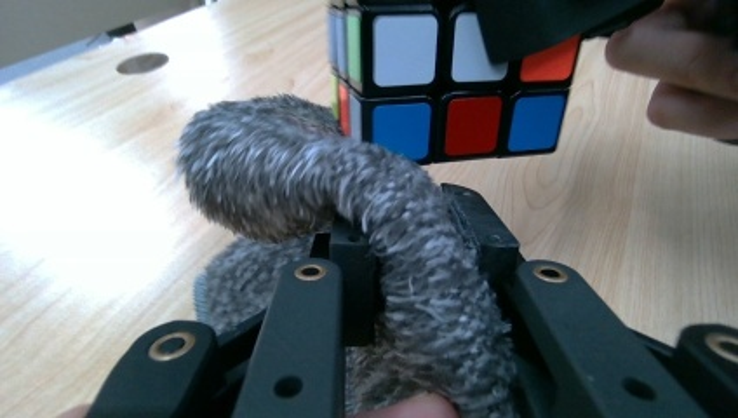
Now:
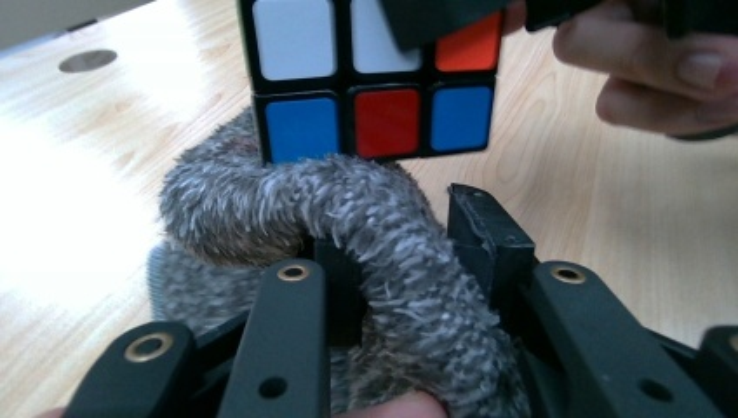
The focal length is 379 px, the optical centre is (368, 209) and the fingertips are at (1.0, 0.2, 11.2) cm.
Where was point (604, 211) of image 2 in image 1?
[645, 216]
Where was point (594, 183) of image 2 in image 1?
[634, 189]
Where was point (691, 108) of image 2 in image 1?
out of view
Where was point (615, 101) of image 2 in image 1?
[668, 107]
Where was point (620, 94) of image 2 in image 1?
[673, 100]
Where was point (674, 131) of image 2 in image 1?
[725, 138]
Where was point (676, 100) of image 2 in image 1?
[728, 105]
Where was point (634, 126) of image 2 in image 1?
[686, 131]
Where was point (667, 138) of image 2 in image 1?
[714, 143]
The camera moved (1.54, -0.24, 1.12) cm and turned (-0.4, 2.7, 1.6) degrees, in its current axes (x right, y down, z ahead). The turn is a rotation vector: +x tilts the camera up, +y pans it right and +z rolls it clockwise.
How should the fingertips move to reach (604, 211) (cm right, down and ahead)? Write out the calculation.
Same point in image 1: (645, 216)
Lens distortion: small
With the camera's turn undone = (645, 216) rotated by (0.4, -2.7, -1.6) degrees = (619, 206)
Disparity in x = 619 - 604 = 15 px
Pixels from centre = 619 - 368 = 251 px
Depth = (focal length × move right - pixels from centre × move ahead) / disparity = (379 × 1.54 - 251 × 1.12) / 15 = (583.66 - 281.12) / 15 = 302.54 / 15 = 20.2 cm
Right of the camera = (x - centre x) × depth / focal length = (604 - 368) × 20.2 / 379 = 12.6 cm
Down from the camera = (y - centre y) × depth / focal length = (211 - 209) × 20.2 / 379 = 0.1 cm
Offset = (right, down, depth) - fingertips = (12.6, 0.1, 20.2) - (1.0, 0.2, 11.2) = (11.6, -0.1, 9.0) cm
Between the fingers? no
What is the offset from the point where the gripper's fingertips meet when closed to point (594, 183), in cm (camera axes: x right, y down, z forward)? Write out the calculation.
Same point in image 1: (634, 189)
Lens distortion: small
With the camera's turn undone = (634, 189) rotated by (0.4, -2.7, -1.6) degrees = (608, 180)
Disparity in x = 608 - 594 = 14 px
Pixels from centre = 608 - 368 = 240 px
Depth = (focal length × move right - pixels from centre × move ahead) / disparity = (379 × 1.54 - 240 × 1.12) / 14 = (583.66 - 268.8) / 14 = 314.86 / 14 = 22.5 cm
Right of the camera = (x - centre x) × depth / focal length = (594 - 368) × 22.5 / 379 = 13.4 cm
Down from the camera = (y - centre y) × depth / focal length = (183 - 209) × 22.5 / 379 = -1.5 cm
Offset = (right, down, depth) - fingertips = (13.4, -1.5, 22.5) - (1.0, 0.2, 11.2) = (12.4, -1.7, 11.3) cm
Between the fingers? no
